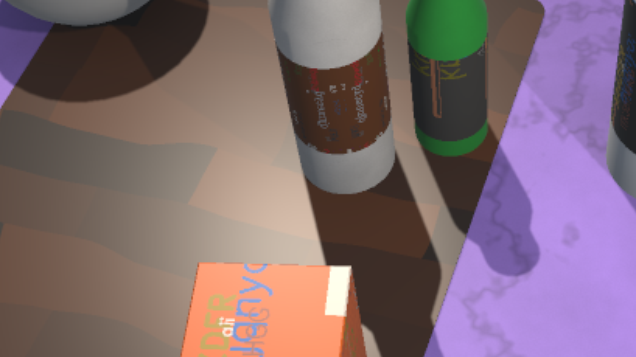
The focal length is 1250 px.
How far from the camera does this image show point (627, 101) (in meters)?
0.70

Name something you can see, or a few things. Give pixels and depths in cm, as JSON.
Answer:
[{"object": "bottle", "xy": [328, 34], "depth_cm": 66.3}]

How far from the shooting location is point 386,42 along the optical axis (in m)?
0.85

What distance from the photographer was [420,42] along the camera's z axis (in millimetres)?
710

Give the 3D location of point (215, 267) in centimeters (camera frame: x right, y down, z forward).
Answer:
(-4.5, 3.9, 55.3)

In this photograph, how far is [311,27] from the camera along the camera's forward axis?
66.2 centimetres

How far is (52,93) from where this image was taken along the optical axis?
85.2 cm

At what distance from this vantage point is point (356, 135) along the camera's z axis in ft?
2.40

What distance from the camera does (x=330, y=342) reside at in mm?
523

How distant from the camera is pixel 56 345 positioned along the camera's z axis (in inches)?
28.85
